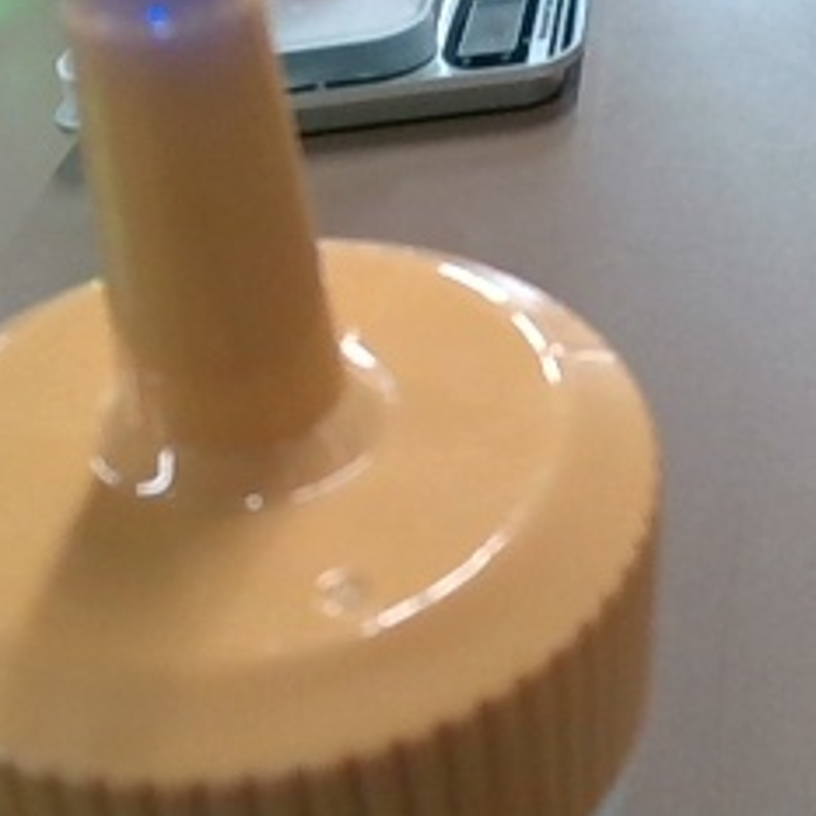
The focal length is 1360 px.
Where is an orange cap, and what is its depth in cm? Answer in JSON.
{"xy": [243, 569], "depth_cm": 7.5}
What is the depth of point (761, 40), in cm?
50.0
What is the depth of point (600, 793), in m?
0.083
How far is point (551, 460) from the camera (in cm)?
8.1
